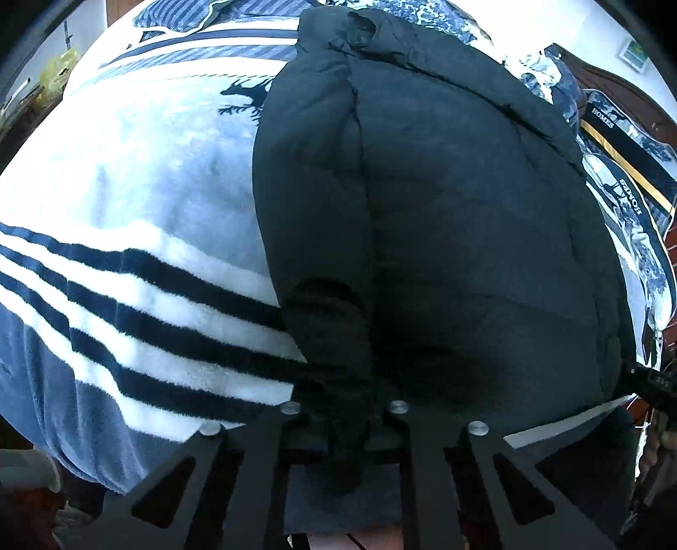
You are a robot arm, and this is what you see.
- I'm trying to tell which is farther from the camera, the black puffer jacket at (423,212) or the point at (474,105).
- The point at (474,105)
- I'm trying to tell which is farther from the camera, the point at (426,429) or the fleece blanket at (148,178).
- The fleece blanket at (148,178)
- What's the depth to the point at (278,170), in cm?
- Approximately 12.2cm
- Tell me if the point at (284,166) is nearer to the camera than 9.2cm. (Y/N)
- N
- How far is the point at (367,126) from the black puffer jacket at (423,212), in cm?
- Approximately 7.8cm
